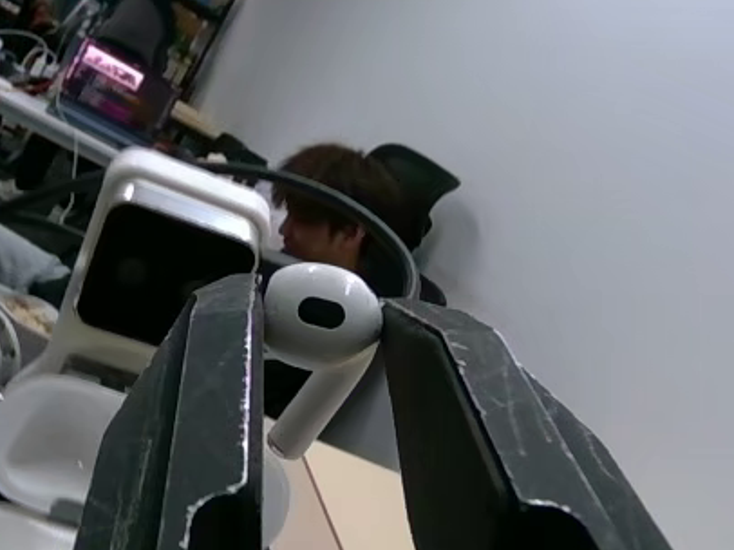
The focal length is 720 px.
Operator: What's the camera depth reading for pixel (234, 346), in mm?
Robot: 73 millimeters
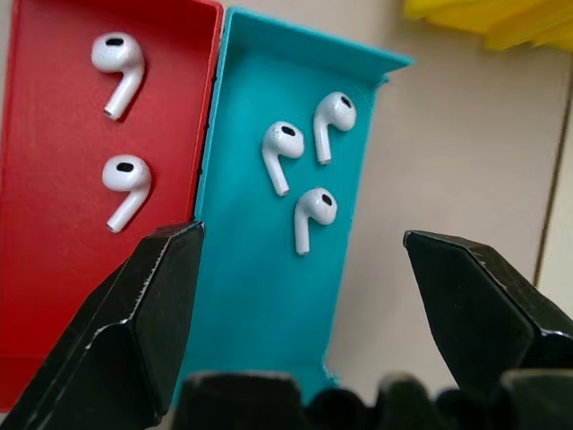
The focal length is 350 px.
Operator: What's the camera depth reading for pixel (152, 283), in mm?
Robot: 65 millimeters
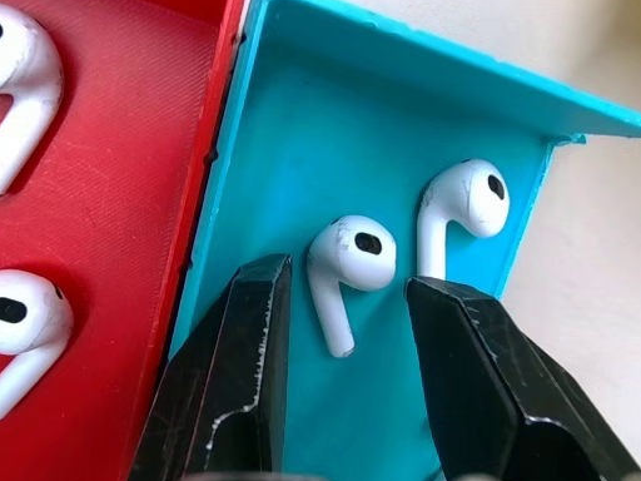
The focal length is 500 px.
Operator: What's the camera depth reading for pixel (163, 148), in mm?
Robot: 93 millimeters
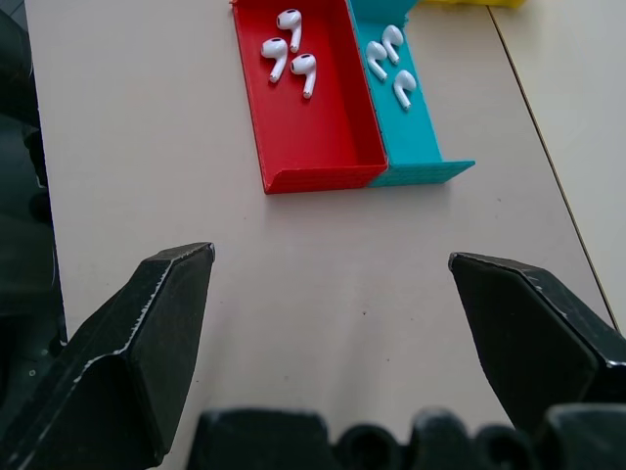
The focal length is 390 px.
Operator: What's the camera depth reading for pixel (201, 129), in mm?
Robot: 237 millimeters
